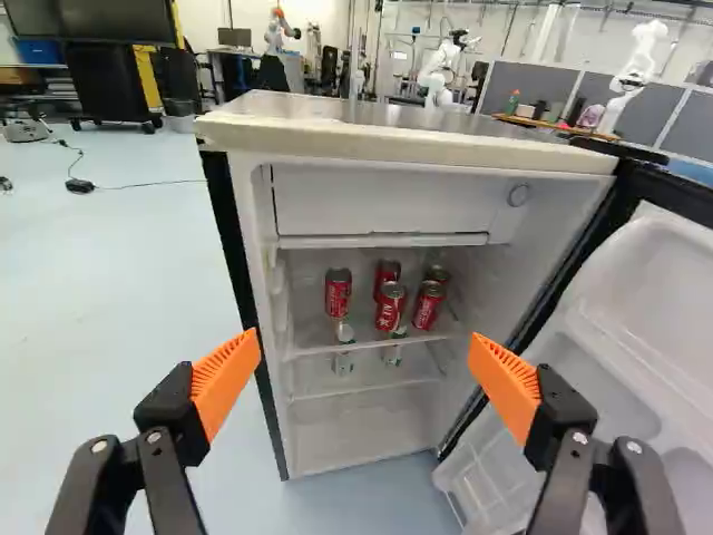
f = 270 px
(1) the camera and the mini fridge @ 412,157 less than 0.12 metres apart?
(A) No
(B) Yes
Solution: (A)
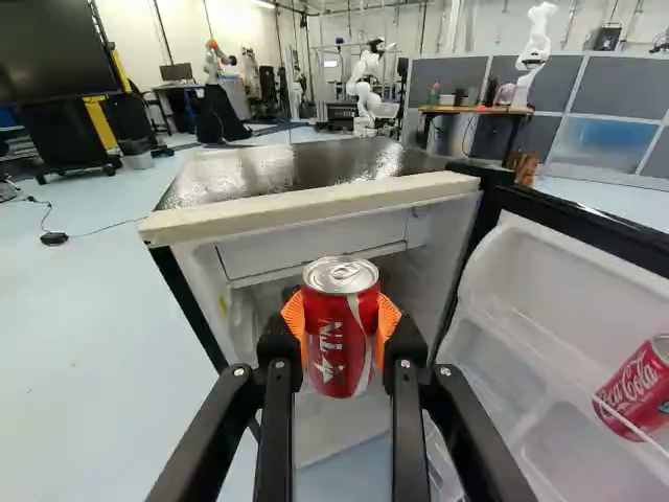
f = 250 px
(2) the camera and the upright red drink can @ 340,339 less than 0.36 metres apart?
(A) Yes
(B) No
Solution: (A)
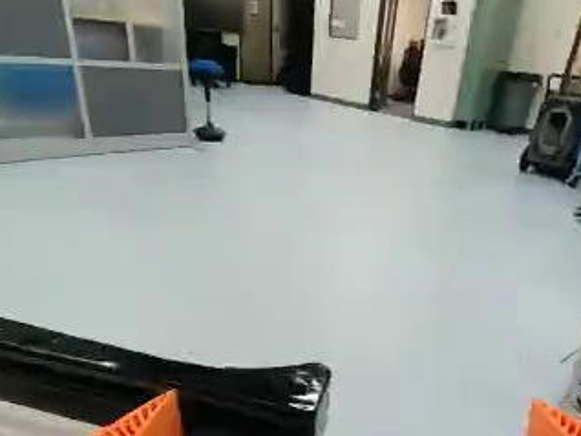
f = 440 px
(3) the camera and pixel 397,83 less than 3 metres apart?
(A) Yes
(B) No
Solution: (B)
